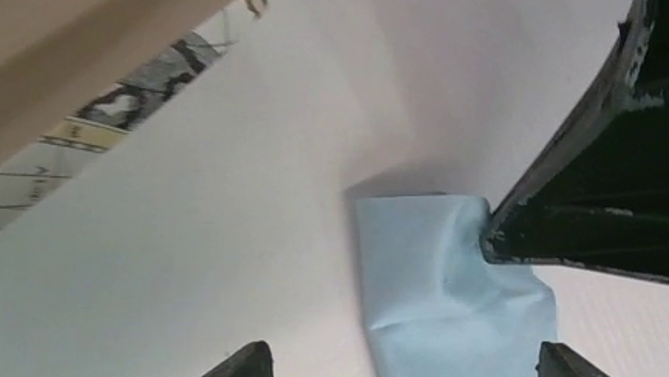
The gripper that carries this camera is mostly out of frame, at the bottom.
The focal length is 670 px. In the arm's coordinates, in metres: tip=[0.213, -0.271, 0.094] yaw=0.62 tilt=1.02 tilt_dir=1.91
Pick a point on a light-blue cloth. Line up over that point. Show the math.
Light-blue cloth: at (456, 311)
Spot straight below the gripper: (302, 350)
Error right in the image ≈ 0.057 m
Error up in the image ≈ 0.013 m
Image right, in the arm's axes = (cos(yaw), sin(yaw)) = (cos(0.62), sin(0.62)) = (0.814, 0.581)
Image up, in the arm's axes = (-sin(yaw), cos(yaw)) = (-0.581, 0.814)
Move = error right × image right + error up × image up = 0.057 × (0.814, 0.581) + 0.013 × (-0.581, 0.814) = (0.039, 0.044) m
New position = tip + move = (0.213, -0.271) + (0.039, 0.044) = (0.252, -0.227) m
Length of the move = √(0.039² + 0.044²) = 0.059 m
Lined up before moving (within 0.02 m)? 0.059 ≥ 0.02, so no
